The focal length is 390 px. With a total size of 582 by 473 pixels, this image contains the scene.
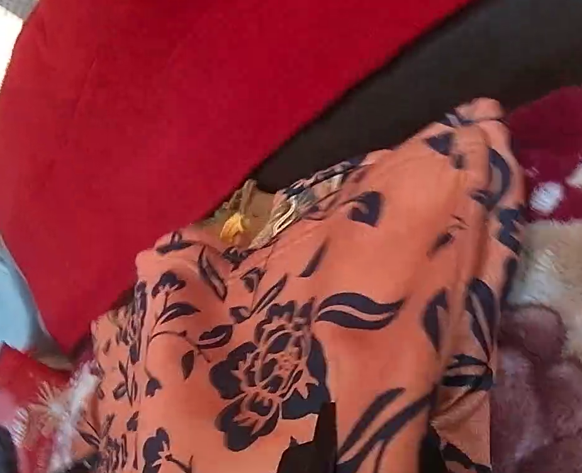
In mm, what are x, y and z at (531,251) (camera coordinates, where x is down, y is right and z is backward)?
(3, 103, -144)

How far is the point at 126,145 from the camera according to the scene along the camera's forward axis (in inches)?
16.39

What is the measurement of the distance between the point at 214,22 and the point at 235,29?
0.025 meters

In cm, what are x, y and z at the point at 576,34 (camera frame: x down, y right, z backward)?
(-14.2, 16.9, -17.3)

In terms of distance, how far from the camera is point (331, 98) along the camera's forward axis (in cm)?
28.0

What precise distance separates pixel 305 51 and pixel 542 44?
0.555ft

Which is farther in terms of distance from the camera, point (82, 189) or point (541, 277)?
point (82, 189)

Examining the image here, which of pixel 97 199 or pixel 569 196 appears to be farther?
pixel 97 199

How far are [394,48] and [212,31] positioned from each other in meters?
0.162

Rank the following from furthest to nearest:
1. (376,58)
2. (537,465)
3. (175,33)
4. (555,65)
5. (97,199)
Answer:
(97,199) > (175,33) > (376,58) > (555,65) > (537,465)

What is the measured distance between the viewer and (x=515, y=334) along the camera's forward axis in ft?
0.420

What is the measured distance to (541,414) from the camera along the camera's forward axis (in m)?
0.103

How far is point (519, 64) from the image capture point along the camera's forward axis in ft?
0.663

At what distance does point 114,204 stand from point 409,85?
0.386 metres

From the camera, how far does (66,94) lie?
44.6 centimetres

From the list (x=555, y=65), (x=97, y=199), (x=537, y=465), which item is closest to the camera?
(x=537, y=465)

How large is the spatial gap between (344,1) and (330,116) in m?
0.092

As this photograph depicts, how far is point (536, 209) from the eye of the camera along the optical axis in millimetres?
155

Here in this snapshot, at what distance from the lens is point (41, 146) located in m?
0.525

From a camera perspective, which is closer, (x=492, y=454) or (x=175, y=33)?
(x=492, y=454)

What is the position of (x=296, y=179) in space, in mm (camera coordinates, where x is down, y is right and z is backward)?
(-47, 3, -321)

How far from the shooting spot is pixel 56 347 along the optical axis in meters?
0.797

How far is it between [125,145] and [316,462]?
1.396ft
